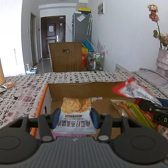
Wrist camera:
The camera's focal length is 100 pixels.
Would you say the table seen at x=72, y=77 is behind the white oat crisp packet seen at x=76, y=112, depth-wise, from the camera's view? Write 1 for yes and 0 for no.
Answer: 1
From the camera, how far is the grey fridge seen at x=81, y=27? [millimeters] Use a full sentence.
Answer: The grey fridge seen at x=81, y=27 sits 2536 millimeters from the camera.
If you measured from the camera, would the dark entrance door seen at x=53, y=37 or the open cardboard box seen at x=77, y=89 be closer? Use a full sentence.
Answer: In this photo, of the dark entrance door seen at x=53, y=37 and the open cardboard box seen at x=77, y=89, the one closer to the camera is the open cardboard box.
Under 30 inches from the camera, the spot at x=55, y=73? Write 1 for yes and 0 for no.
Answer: 1
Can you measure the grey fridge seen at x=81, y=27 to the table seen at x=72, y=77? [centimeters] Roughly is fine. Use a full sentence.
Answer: The segment joining the grey fridge seen at x=81, y=27 and the table seen at x=72, y=77 has a length of 262 centimeters.
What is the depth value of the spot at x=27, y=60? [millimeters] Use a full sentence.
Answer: The spot at x=27, y=60 sits 2522 millimeters from the camera.
